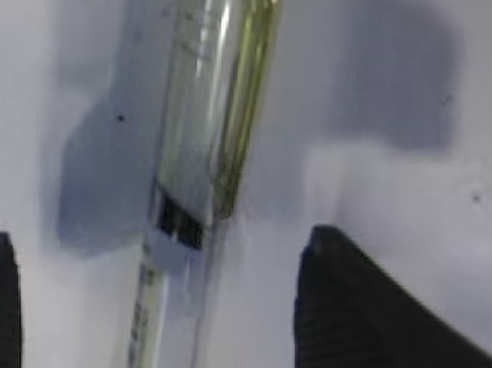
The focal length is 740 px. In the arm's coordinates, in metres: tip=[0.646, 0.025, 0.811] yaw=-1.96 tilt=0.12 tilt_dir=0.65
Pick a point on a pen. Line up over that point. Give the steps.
Pen: at (193, 199)
Going straight down, the gripper lands at: (154, 236)
Gap right in the picture ~ 0.006 m
Gap up in the picture ~ 0.007 m
Picture right, in the arm's axes = (cos(yaw), sin(yaw)) = (cos(-1.96), sin(-1.96)) = (-0.379, -0.925)
Picture up, in the arm's axes = (-sin(yaw), cos(yaw)) = (0.925, -0.379)
Move = gap right * picture right + gap up * picture up = 0.006 * (-0.379, -0.925) + 0.007 * (0.925, -0.379) = (0.004, -0.008) m
Goal = tip + move = (0.646, 0.025) + (0.004, -0.008) = (0.650, 0.017) m
Distance to move = sqrt(0.004**2 + (-0.008)**2) = 0.009 m
Lined up before the move (within 0.02 m)? 0.009 < 0.02, so yes
